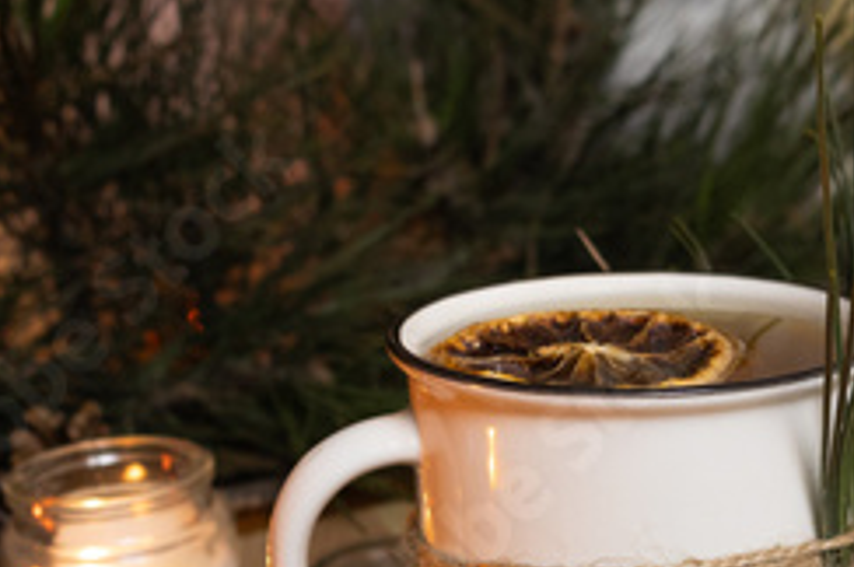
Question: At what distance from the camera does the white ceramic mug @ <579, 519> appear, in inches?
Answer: 10.0 in

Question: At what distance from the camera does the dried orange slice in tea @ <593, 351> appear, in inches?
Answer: 10.3 in

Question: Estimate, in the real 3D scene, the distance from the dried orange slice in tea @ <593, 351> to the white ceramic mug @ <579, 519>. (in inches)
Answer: 1.2 in

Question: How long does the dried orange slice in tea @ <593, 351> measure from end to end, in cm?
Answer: 5.4 cm

